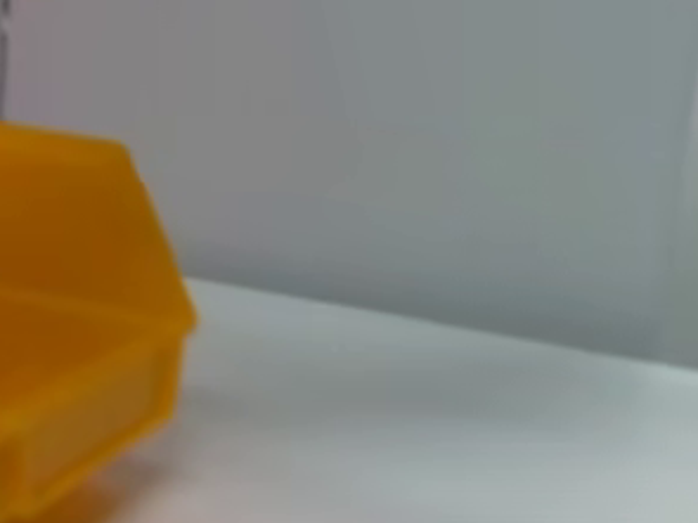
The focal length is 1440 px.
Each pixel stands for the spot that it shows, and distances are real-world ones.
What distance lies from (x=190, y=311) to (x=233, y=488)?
69 millimetres

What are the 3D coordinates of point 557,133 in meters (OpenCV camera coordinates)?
(0.117, -0.072, 0.803)

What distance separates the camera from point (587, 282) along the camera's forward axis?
815mm

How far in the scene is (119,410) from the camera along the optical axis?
0.491 m

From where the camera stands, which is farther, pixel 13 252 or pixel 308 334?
pixel 308 334

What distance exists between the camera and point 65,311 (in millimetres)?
536

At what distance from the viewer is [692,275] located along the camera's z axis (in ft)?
7.951

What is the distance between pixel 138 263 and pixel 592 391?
27.1 cm

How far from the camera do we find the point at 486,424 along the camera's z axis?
0.643 metres

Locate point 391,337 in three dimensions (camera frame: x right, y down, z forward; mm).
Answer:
(23, 40, 763)

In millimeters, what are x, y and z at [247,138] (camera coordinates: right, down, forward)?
(-59, -72, 843)

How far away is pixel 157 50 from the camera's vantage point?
845 millimetres

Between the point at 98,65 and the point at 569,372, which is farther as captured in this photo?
the point at 98,65

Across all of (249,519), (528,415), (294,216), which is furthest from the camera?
(294,216)

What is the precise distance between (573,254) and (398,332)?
0.116 meters

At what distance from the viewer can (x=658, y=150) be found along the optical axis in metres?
0.793

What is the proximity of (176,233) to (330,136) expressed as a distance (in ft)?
0.369

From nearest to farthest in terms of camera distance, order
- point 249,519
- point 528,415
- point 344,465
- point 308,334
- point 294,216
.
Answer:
point 249,519 < point 344,465 < point 528,415 < point 308,334 < point 294,216

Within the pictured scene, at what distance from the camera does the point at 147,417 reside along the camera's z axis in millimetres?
515

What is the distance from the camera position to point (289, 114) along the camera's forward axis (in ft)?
2.737

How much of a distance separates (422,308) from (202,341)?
0.165m

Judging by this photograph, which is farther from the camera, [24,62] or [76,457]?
[24,62]

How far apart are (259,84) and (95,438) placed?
39.6 cm
